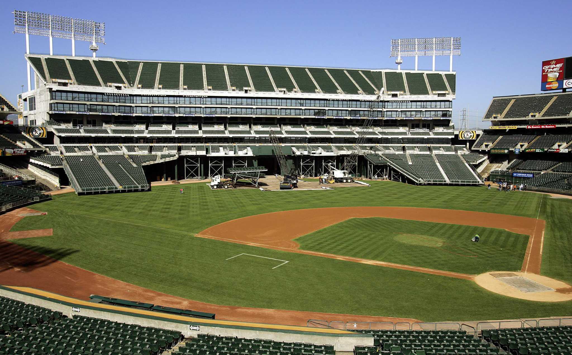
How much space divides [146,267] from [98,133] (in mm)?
57508

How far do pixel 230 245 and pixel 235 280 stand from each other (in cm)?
864

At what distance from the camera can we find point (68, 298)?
22578 mm

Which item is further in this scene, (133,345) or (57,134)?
(57,134)

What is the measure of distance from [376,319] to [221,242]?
1858 cm

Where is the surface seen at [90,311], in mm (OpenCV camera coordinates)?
(-9565, 6573, 19875)

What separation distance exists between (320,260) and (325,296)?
694cm

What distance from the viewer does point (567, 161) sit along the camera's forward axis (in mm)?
78438

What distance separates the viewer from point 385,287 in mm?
25906

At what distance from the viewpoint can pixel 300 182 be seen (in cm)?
7975

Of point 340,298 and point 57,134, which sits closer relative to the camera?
point 340,298

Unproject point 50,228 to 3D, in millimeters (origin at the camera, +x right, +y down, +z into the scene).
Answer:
(-23073, 4945, 39656)

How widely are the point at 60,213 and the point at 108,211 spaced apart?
4962 mm

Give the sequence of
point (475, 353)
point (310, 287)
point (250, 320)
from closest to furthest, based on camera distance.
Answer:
point (475, 353) < point (250, 320) < point (310, 287)

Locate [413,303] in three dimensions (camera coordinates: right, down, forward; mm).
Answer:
(7375, 7318, 23500)

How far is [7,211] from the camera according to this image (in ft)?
154

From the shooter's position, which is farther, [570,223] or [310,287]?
[570,223]

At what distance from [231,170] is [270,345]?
57763 mm

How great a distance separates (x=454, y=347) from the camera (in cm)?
1614

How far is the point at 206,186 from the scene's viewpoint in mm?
72688

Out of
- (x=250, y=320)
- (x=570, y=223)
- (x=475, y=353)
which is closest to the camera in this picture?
(x=475, y=353)

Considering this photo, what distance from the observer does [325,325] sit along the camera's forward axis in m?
20.1

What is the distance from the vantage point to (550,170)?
252ft
